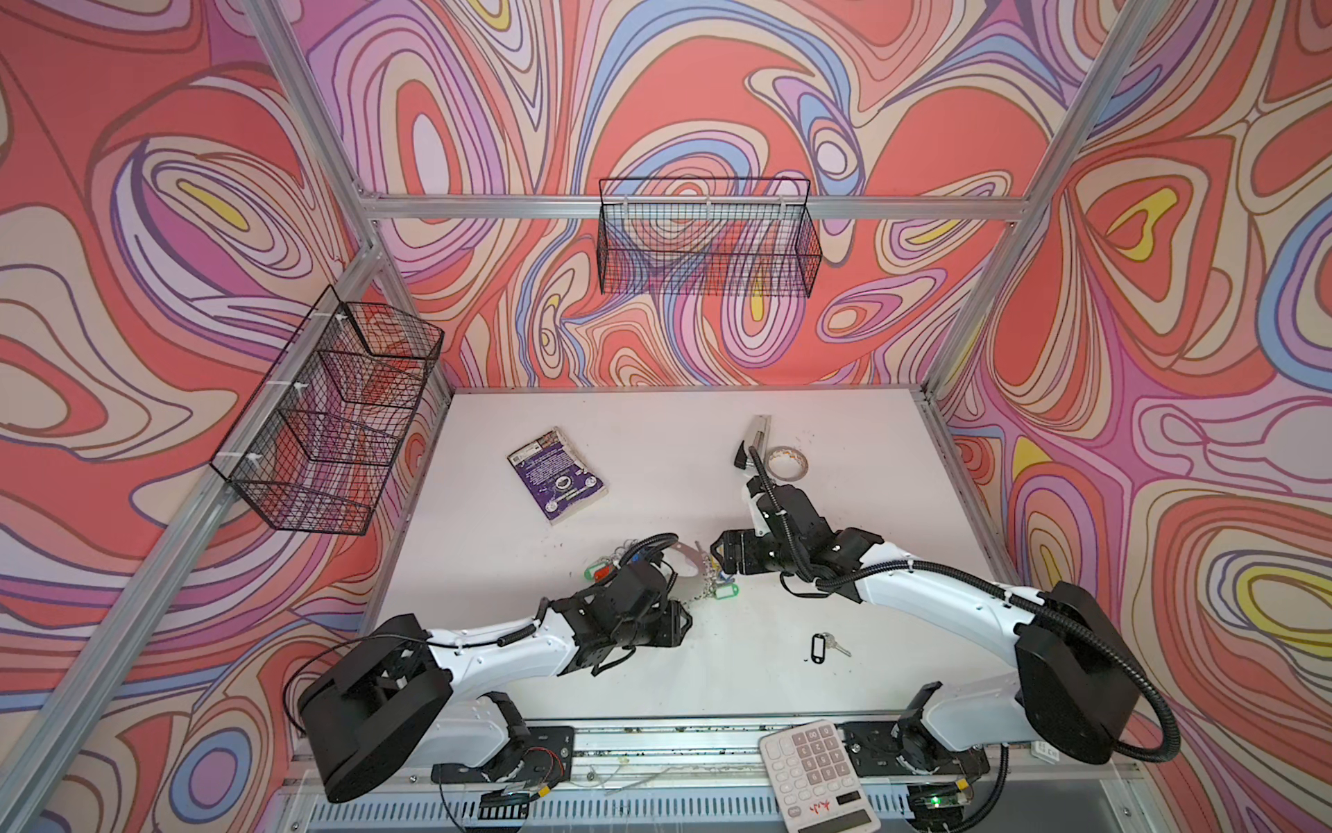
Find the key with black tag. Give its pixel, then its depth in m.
(820, 642), 0.856 m
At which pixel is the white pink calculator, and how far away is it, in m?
(817, 787), 0.705 m
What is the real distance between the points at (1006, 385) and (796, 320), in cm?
44.2
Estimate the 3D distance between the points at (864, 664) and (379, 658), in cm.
71.7
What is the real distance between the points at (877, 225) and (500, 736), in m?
1.052
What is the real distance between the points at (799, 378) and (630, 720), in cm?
86.0
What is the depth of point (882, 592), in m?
0.576
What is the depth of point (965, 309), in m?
1.120
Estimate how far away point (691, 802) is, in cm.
71.2
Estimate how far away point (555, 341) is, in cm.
117.8
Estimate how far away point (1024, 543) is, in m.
0.975
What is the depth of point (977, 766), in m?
0.734
